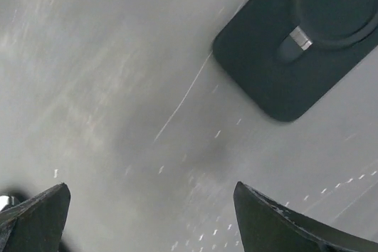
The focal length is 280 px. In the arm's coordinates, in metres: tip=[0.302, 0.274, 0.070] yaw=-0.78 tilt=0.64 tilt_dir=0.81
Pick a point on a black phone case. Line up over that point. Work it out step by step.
Black phone case: at (300, 44)
Going straight down, the gripper lands at: (153, 162)
Offset right in the image ≈ 0.088 m
Offset up in the image ≈ 0.080 m
Image right, in the arm's axes = (cos(yaw), sin(yaw)) = (cos(-0.78), sin(-0.78)) = (0.711, -0.703)
Image up, in the arm's axes = (-sin(yaw), cos(yaw)) = (0.703, 0.711)
Move = offset right × image right + offset up × image up = 0.088 × (0.711, -0.703) + 0.080 × (0.703, 0.711) = (0.119, -0.005) m
Target = tip + move = (0.302, 0.274) + (0.119, -0.005) = (0.421, 0.269) m
Length of the move = √(0.119² + (-0.005)²) = 0.119 m
Lined up to begin with (within 0.02 m)? 0.119 ≥ 0.02, so no
